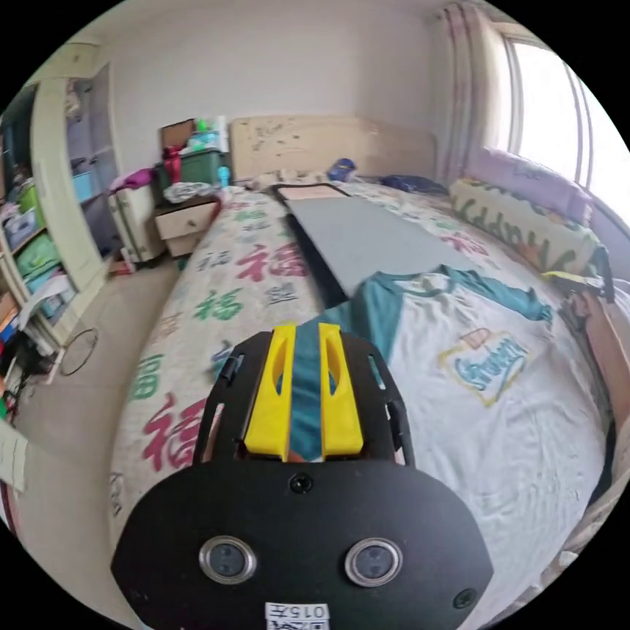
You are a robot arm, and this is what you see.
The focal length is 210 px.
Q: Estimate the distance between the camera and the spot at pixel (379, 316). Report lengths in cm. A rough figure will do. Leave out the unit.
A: 43
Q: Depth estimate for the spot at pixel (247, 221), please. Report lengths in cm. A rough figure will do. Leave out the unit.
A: 102
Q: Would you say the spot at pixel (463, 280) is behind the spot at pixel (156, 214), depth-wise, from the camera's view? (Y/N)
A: N
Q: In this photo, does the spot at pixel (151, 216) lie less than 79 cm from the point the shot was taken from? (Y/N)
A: N
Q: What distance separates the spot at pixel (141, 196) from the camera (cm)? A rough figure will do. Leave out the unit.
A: 140
